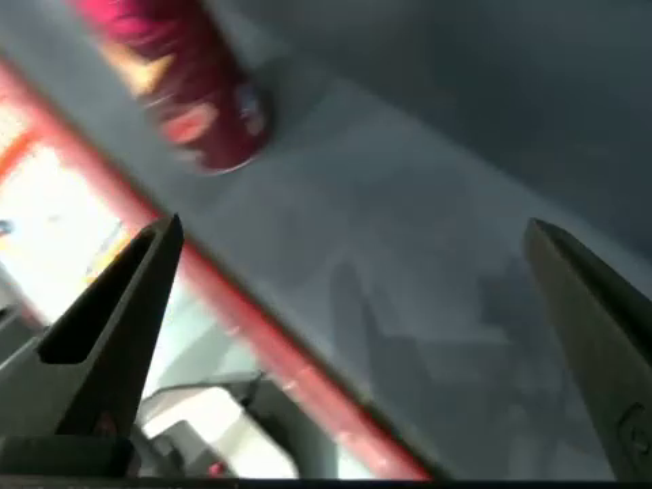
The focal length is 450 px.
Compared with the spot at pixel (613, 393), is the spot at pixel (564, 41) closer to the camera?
no

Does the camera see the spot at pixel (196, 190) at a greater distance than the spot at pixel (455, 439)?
yes

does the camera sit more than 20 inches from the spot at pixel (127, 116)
no

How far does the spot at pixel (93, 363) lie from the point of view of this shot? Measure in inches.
about 2.9 inches

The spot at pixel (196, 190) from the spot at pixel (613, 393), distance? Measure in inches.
about 10.0 inches

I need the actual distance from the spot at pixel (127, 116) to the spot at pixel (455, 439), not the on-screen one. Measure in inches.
about 11.8 inches

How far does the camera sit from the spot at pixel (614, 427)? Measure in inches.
about 3.3 inches

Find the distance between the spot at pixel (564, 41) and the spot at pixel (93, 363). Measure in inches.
about 12.3 inches

